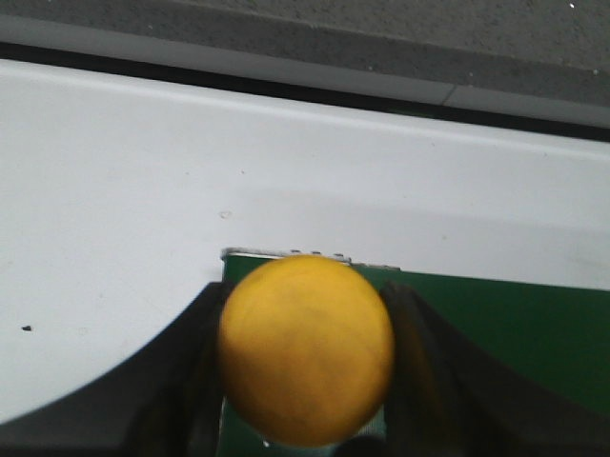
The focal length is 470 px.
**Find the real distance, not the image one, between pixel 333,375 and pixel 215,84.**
35.3 cm.

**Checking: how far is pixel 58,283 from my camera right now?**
32.7 cm.

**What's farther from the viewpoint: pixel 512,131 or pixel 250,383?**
Pixel 512,131.

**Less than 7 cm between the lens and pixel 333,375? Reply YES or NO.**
NO.

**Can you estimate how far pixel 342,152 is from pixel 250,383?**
31.8 cm.

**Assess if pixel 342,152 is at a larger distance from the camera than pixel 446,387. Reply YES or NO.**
YES.

